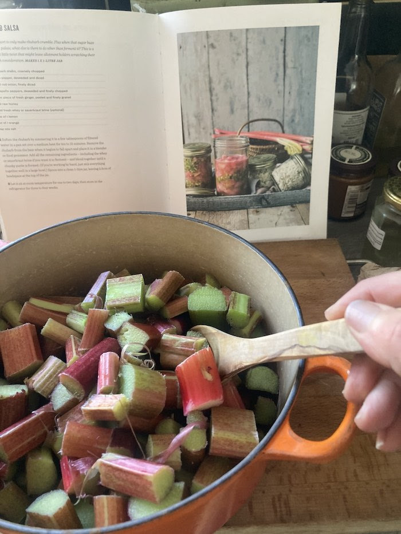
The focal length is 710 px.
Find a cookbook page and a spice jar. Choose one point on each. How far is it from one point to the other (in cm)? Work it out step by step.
Cookbook page: at (257, 106), depth ~ 77.3 cm
Spice jar: at (349, 181), depth ~ 82.9 cm
Difference across the image ~ 13.5 cm
Depth difference = 82.9 - 77.3 = 5.6 cm
Distance = sqrt(difference across the image**2 + depth difference**2) = sqrt(13.5**2 + 5.6**2) = 14.6 cm
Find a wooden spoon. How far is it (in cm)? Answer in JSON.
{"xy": [278, 345], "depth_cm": 56.1}
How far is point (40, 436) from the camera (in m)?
0.606
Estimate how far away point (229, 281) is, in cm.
70.8
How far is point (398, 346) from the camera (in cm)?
49.5
